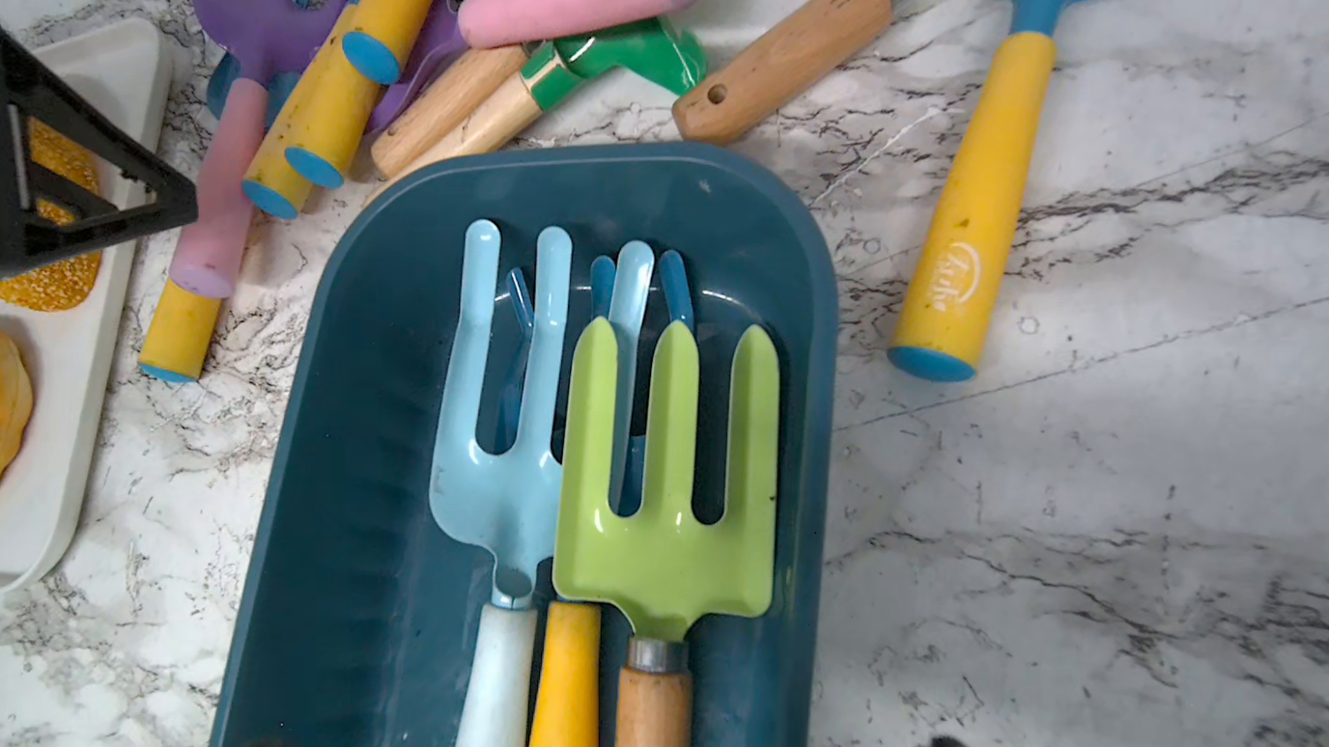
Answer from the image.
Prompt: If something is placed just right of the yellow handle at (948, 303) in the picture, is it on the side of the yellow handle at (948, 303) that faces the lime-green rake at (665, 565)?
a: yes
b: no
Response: b

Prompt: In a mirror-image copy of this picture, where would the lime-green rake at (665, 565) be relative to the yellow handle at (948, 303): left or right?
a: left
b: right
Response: b

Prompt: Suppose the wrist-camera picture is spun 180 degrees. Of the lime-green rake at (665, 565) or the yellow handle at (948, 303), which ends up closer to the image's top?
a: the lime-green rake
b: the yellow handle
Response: a

